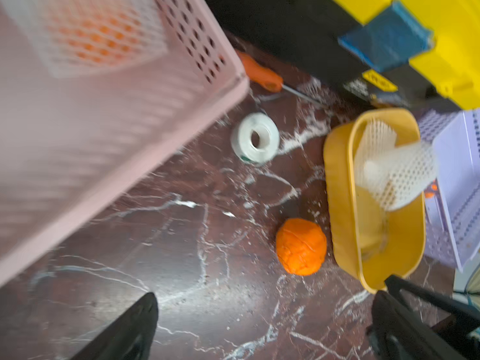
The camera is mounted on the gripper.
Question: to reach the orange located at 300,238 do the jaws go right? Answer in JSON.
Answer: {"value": true}

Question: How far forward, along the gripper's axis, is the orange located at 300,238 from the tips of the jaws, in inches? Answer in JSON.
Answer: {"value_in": 5.6}

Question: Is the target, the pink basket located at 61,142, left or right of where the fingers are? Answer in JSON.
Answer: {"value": "left"}

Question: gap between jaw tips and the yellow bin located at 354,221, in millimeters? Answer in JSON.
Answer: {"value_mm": 227}

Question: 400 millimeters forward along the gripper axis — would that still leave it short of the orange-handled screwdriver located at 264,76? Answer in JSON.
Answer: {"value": false}

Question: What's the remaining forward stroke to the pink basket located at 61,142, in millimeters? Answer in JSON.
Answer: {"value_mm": 126}

